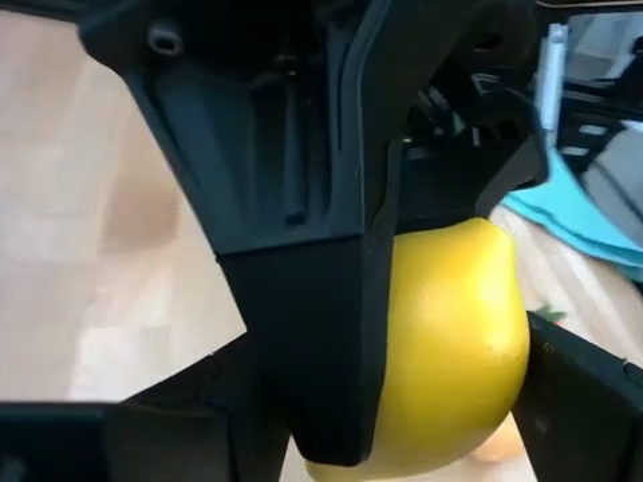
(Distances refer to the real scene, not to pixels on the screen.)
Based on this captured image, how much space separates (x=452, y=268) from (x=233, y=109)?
0.048m

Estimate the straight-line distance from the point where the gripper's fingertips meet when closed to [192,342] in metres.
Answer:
0.189

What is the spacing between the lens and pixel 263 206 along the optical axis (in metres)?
0.070

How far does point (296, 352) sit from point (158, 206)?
28.4cm

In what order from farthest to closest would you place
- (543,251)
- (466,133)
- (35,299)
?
(543,251) → (35,299) → (466,133)

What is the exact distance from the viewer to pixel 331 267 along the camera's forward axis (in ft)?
0.217

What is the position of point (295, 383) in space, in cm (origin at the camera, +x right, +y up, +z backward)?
(-0.4, -2.5, -7.5)

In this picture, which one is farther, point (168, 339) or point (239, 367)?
point (168, 339)

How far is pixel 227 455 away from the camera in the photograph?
6.1 centimetres

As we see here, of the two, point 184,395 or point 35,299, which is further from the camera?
point 35,299

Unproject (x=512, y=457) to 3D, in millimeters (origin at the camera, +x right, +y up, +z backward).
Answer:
(119, -135, -258)

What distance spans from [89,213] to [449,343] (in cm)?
30.2

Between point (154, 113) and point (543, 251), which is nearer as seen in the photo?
point (154, 113)

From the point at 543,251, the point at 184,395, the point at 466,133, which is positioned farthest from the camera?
the point at 543,251

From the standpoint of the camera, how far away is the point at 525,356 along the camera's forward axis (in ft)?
0.256

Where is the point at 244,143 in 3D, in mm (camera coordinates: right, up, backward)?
(-13, 16, -73)

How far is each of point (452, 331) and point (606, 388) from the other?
2.4 cm

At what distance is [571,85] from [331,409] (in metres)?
0.753

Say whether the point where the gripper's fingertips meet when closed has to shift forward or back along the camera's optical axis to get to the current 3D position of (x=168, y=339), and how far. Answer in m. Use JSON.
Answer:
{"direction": "forward", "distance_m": 0.156}

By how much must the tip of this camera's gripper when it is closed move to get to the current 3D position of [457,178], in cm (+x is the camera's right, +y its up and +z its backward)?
(1.9, 3.8, -1.2)

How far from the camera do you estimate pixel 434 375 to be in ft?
0.234

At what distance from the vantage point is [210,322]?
0.277 metres

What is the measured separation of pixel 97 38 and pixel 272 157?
32mm

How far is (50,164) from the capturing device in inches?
13.08

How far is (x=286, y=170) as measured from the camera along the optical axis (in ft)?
0.228

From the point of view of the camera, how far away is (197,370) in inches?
2.80

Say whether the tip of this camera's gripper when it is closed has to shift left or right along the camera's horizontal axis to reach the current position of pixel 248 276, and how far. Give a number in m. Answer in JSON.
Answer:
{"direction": "left", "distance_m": 0.031}
